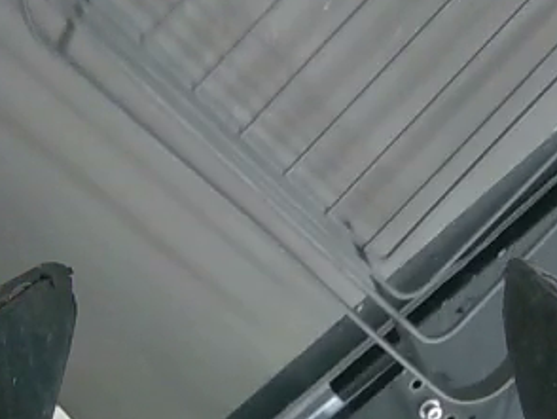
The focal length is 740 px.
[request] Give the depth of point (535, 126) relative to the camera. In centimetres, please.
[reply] Approx. 40.6 cm
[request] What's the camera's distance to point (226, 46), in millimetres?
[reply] Approx. 338 mm
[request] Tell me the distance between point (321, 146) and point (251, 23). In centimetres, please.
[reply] Approx. 7.2 cm
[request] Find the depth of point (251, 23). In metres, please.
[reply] Approx. 0.337 m
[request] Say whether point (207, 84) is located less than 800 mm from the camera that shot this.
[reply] Yes
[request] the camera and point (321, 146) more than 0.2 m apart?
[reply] Yes
